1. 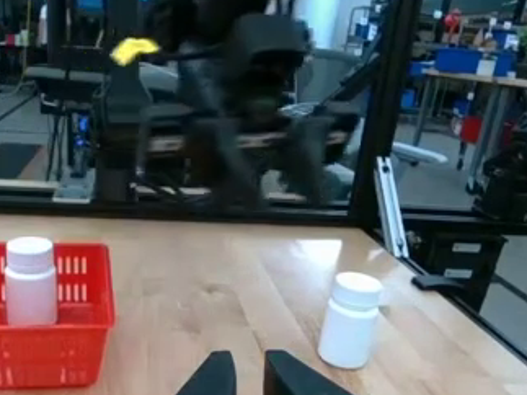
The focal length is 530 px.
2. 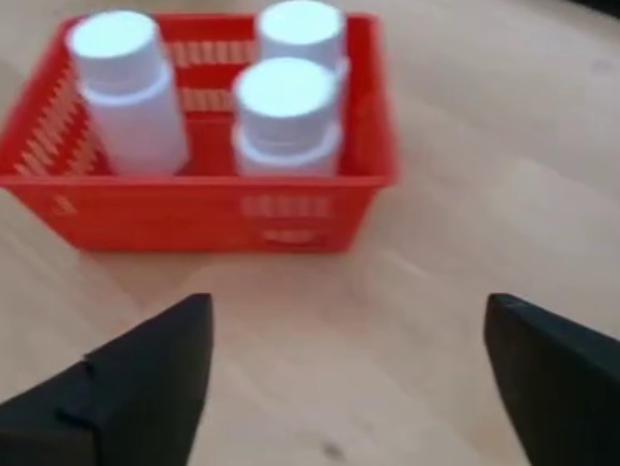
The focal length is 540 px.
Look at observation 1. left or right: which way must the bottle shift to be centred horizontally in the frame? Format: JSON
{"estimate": "left"}
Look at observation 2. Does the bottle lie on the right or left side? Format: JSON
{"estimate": "left"}
